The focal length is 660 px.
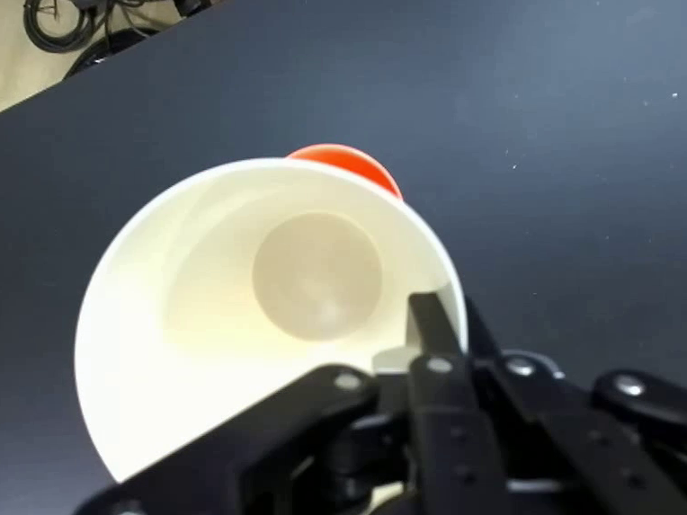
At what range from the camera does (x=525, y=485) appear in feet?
0.328

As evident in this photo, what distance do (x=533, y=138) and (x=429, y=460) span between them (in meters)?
0.442

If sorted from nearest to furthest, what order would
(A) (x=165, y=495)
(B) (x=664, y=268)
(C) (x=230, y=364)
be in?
(A) (x=165, y=495) < (C) (x=230, y=364) < (B) (x=664, y=268)

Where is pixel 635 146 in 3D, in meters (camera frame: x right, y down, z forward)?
(0.212, -0.080, 0.488)

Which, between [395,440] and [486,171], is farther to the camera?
[486,171]

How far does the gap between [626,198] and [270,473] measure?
17.86 inches

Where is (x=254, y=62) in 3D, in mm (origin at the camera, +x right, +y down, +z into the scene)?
(-72, -156, 529)

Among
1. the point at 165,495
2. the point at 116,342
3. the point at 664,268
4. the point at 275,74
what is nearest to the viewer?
the point at 165,495

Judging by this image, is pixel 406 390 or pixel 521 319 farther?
pixel 521 319

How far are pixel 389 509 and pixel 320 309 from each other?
0.150 metres

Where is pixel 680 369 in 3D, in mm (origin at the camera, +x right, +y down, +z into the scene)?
(245, 82, 486)

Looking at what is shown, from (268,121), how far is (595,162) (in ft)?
0.824

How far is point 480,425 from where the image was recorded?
0.332 ft

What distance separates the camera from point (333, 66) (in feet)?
1.705

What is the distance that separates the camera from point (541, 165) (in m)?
0.498

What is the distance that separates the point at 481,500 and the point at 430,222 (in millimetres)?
434

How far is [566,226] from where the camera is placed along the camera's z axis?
0.496 m

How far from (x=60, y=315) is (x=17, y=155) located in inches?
5.64

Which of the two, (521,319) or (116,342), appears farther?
(521,319)

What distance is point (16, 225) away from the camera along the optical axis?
0.562 m

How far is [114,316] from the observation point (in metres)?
0.184

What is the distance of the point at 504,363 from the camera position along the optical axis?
131 millimetres

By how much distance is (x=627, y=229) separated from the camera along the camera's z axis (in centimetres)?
48.9
